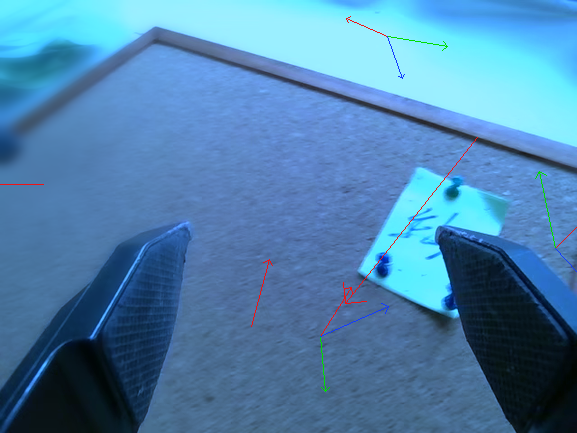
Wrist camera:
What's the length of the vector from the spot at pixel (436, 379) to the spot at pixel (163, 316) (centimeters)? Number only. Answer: 12.4
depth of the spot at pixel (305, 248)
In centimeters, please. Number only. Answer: 19.5
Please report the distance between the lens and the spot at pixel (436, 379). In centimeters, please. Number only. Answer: 14.9
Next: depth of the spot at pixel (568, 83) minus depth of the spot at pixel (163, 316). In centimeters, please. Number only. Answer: 17.5
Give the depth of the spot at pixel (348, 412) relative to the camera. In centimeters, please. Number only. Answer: 14.6
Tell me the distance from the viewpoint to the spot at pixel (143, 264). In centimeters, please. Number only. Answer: 7.2
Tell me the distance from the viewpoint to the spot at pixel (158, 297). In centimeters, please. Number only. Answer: 7.8
